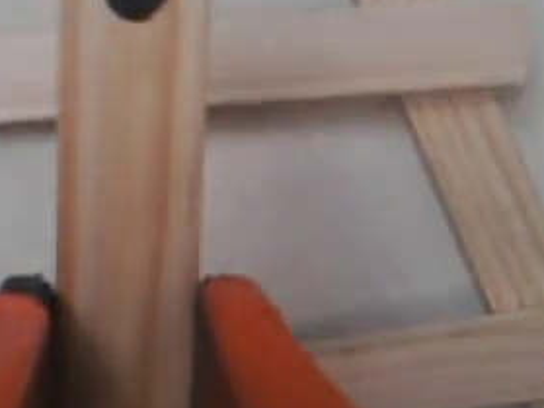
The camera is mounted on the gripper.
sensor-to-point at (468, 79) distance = 20.4 cm
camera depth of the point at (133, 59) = 9.7 cm
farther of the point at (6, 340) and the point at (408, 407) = the point at (408, 407)
